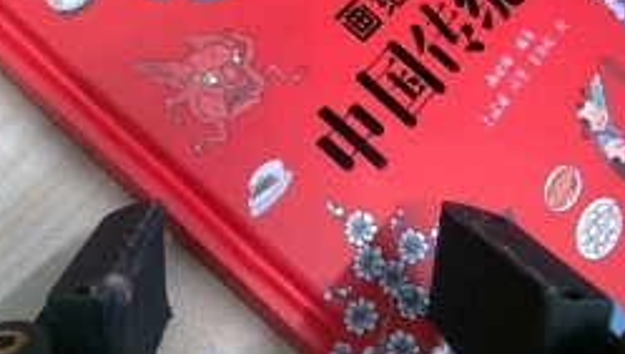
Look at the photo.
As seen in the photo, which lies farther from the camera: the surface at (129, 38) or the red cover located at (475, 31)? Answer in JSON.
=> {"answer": "red cover located at (475, 31)"}
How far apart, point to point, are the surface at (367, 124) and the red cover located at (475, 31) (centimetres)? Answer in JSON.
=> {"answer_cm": 5}
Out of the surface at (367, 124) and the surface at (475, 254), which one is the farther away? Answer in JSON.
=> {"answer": "surface at (367, 124)"}
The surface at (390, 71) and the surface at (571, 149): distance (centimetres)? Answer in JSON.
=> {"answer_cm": 5}
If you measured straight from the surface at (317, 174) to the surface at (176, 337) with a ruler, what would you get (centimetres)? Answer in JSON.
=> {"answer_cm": 4}
